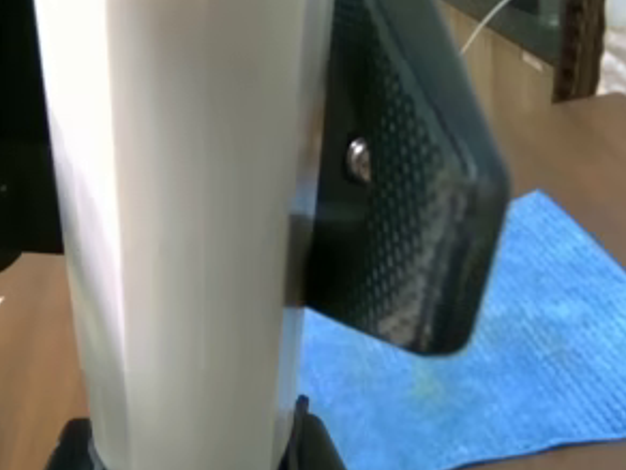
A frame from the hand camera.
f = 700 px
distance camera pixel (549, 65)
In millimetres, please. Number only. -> 1081
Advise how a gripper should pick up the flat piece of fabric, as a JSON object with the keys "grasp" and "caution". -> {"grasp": "pinch a corner or a raised fold from above", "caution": "lift slowly and avoid pressing the fingertips hard into the table"}
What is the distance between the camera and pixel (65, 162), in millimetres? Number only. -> 59
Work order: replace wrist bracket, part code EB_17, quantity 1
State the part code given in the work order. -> EB_17
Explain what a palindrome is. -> A palindrome is a word or phrase that reads the same forwards and backwards, such as "level".
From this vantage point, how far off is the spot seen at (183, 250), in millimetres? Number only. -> 58
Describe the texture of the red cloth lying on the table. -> The cloth lying on the table is blue rather than red, and it has a fine ribbed texture.
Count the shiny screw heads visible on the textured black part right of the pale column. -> There is one shiny screw head visible on that part.
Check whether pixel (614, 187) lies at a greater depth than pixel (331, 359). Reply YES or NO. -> YES
